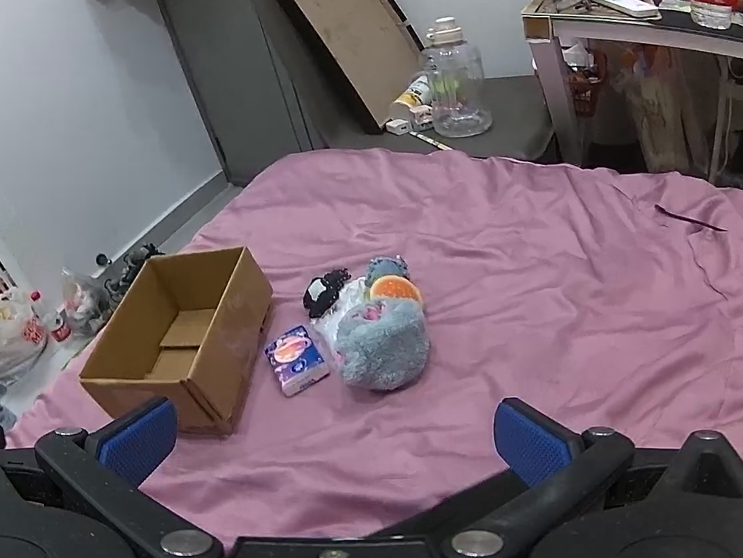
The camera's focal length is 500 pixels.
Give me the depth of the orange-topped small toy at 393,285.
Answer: 49.7 cm, roughly.
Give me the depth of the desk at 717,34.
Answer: 41.7 cm, roughly.
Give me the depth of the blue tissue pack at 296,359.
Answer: 49.3 cm, roughly.
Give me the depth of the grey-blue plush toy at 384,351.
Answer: 42.0 cm, roughly.
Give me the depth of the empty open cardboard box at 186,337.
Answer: 59.0 cm, roughly.
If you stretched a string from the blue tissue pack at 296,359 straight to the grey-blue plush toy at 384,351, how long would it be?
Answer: Estimated: 11.0 cm.
